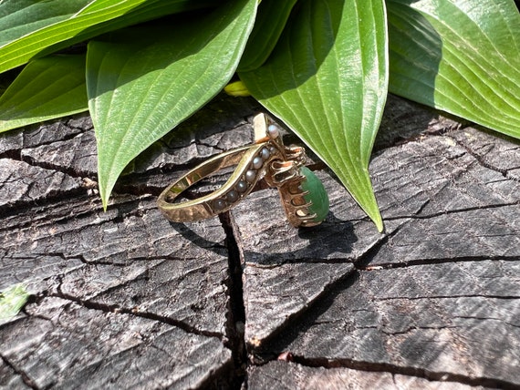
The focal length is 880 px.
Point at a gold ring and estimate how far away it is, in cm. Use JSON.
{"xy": [246, 176], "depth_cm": 13.2}
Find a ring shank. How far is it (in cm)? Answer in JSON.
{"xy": [196, 176], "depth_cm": 14.1}
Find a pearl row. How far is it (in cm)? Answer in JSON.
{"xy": [244, 180], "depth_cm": 13.1}
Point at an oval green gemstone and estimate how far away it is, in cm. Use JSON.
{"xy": [315, 194], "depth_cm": 13.1}
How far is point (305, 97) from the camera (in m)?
0.147
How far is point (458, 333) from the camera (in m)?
0.110
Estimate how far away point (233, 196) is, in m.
0.130
